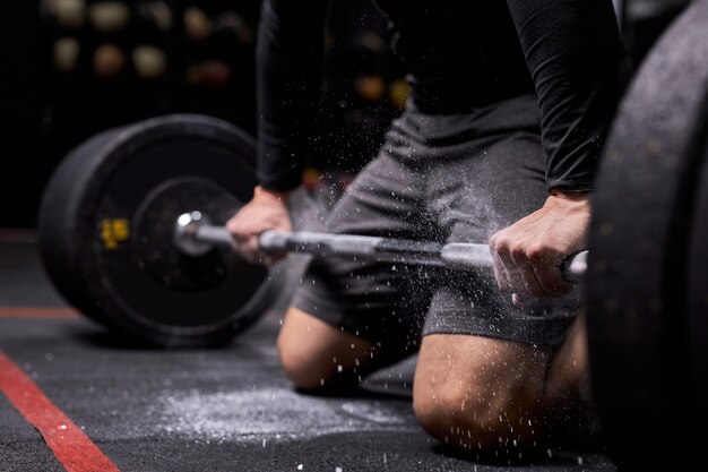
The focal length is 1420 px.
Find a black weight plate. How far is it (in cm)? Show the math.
Location: (143, 230)
Edge pixels: (138, 123), (181, 345)
Apparent size = √((181 − 138)² + (345 − 123)²) = 226 px
Actual size ≈ 45.6 cm
Depth = focal length × actual size / apparent size = 1420 × 45.6 / 226 = 286.5 cm
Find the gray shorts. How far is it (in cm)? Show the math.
Location: (438, 207)
Edge pixels: (370, 339), (524, 96)
Apparent size = √((524 − 370)² + (339 − 96)²) = 288 px
Actual size ≈ 45.6 cm
Depth = focal length × actual size / apparent size = 1420 × 45.6 / 288 = 224.8 cm
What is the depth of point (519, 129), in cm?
220.3
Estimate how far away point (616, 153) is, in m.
1.503
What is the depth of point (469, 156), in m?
2.224
